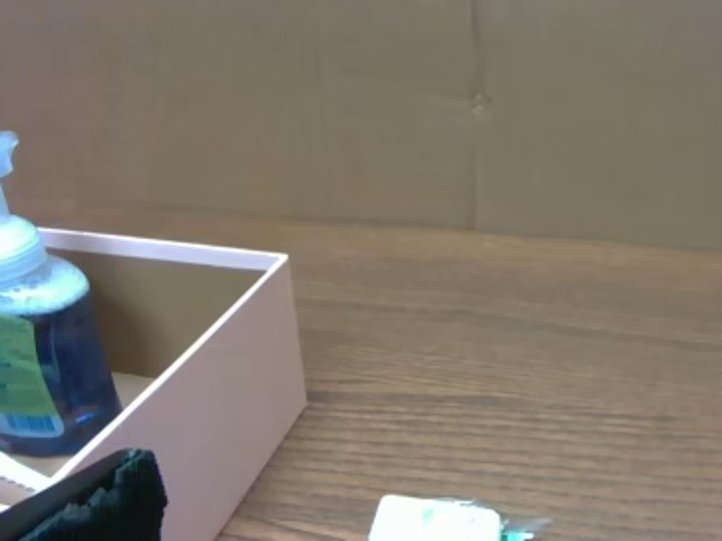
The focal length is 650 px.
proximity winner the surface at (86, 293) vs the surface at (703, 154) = The surface at (86, 293).
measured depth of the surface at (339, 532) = 32.8 cm.
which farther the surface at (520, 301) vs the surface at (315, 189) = The surface at (315, 189).
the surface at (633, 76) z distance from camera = 52.3 cm.
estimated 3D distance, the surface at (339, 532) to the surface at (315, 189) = 40.6 cm.
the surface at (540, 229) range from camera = 61.4 cm.
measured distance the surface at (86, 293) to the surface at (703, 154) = 49.0 cm.
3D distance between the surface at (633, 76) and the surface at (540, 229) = 16.7 cm.
